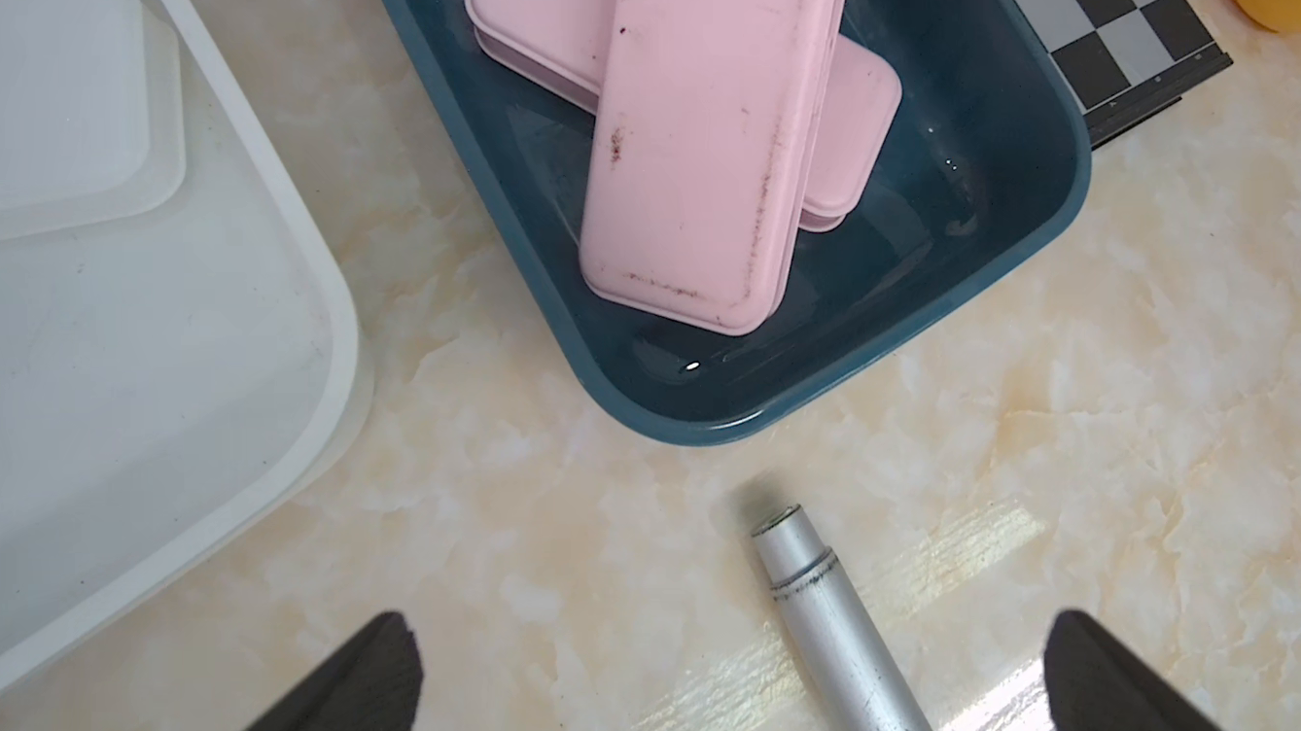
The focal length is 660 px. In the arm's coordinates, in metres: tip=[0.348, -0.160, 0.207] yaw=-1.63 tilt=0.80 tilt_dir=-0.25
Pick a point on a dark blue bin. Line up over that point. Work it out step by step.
Dark blue bin: pixel (721, 427)
Going straight down, the gripper lands at: (651, 561)
Offset right in the picture ≈ 0.018 m
Offset up in the picture ≈ 0.044 m
Picture right, in the arm's axes = (cos(yaw), sin(yaw)) = (cos(-1.63), sin(-1.63)) = (-0.059, -0.998)
Picture up, in the arm's axes = (-sin(yaw), cos(yaw)) = (0.998, -0.059)
Move = offset right × picture right + offset up × picture up = 0.018 × (-0.059, -0.998) + 0.044 × (0.998, -0.059) = (0.043, -0.021) m
Target = tip + move = (0.348, -0.160) + (0.043, -0.021) = (0.391, -0.181) m
Length of the move = √(0.043² + (-0.021)²) = 0.048 m
Already lined up (within 0.02 m)? 0.048 ≥ 0.02, so no
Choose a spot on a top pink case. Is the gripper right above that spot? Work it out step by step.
Top pink case: pixel (721, 48)
Going straight down, the gripper lands at: (651, 561)
Offset right in the picture ≈ 0.014 m
Offset up in the picture ≈ 0.166 m
Picture right, in the arm's axes = (cos(yaw), sin(yaw)) = (cos(-1.63), sin(-1.63)) = (-0.059, -0.998)
Picture up, in the arm's axes = (-sin(yaw), cos(yaw)) = (0.998, -0.059)
Move = offset right × picture right + offset up × picture up = 0.014 × (-0.059, -0.998) + 0.166 × (0.998, -0.059) = (0.165, -0.024) m
Target = tip + move = (0.348, -0.160) + (0.165, -0.024) = (0.513, -0.184) m
Length of the move = √(0.165² + (-0.024)²) = 0.167 m
Lined up (within 0.02 m)? 0.167 ≥ 0.02, so no
